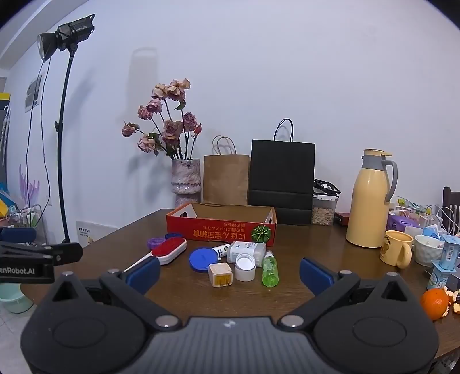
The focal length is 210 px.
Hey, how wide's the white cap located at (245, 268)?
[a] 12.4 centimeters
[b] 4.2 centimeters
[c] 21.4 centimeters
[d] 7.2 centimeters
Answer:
[b] 4.2 centimeters
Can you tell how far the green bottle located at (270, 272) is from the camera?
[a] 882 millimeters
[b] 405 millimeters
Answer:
[b] 405 millimeters
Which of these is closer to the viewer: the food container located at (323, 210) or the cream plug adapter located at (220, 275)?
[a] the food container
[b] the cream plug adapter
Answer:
[b] the cream plug adapter
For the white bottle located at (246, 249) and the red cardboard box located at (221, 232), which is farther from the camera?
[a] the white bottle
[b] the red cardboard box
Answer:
[b] the red cardboard box
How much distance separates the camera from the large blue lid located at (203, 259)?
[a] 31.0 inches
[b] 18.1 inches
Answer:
[b] 18.1 inches
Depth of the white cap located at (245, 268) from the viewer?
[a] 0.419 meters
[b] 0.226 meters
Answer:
[a] 0.419 meters
